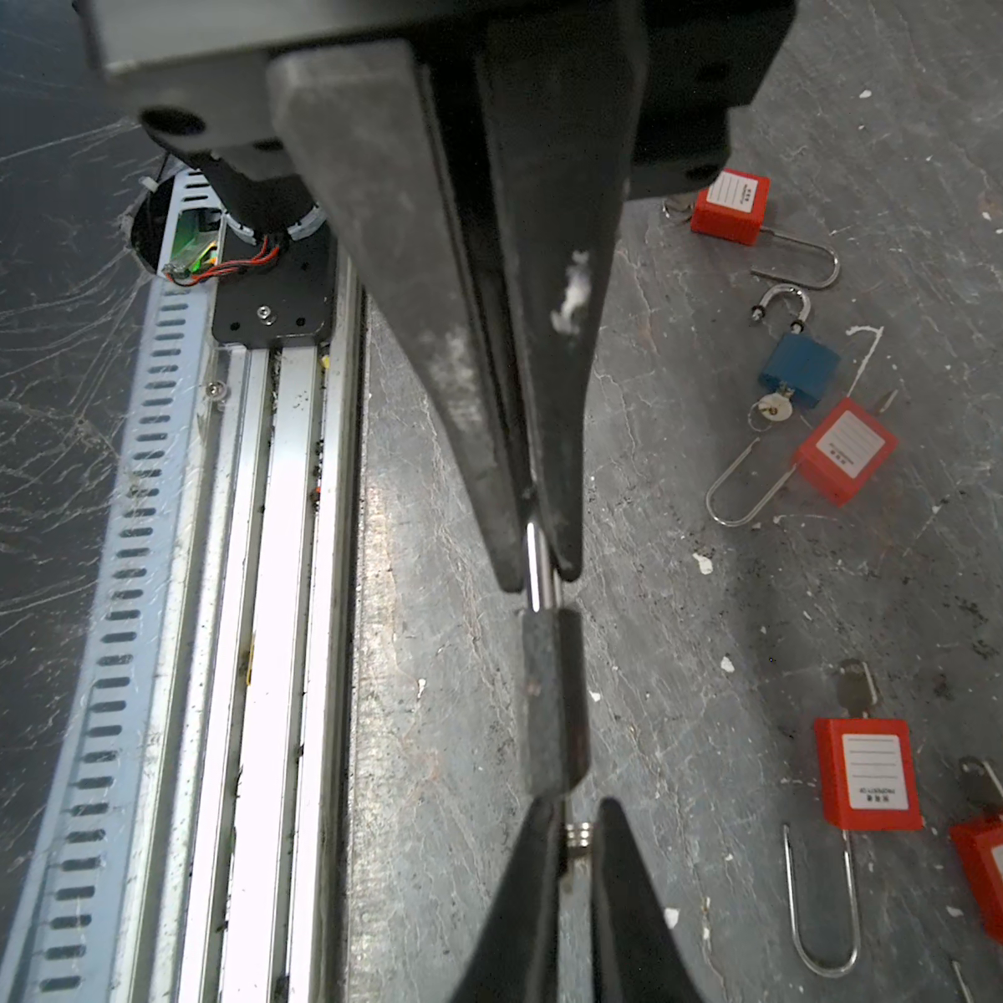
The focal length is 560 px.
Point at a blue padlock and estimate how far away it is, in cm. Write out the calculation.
Position in the image: (800, 367)
Edge pixels: (772, 354), (828, 384)
Apparent span = sqrt((828 - 772)^2 + (384 - 354)^2) = 64 px
True span ≈ 3.7 cm
Distance = focal length * true span / apparent span = 560 * 3.7 / 64 = 32.4 cm
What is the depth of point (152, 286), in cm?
36.8
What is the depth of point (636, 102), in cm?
7.5
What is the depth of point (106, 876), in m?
0.264
